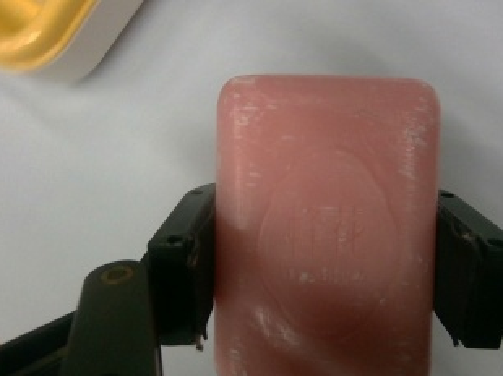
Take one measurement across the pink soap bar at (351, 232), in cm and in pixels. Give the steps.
Physical span ≈ 4.5 cm
Endpoints: (217, 231), (436, 233)
Span in pixels = √((436 − 217)² + (233 − 231)²) = 219 px
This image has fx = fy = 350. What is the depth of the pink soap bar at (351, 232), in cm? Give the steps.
Distance from the camera = focal length × physical span / span in pixels = 350 × 4.5 / 219 = 7.2 cm
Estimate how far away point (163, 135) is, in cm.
14.2
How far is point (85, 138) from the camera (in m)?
0.14
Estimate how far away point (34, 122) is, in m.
0.14
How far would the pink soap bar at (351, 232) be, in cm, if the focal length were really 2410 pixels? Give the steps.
Distance from the camera = focal length × physical span / span in pixels = 2410 × 4.5 / 219 = 49.5 cm
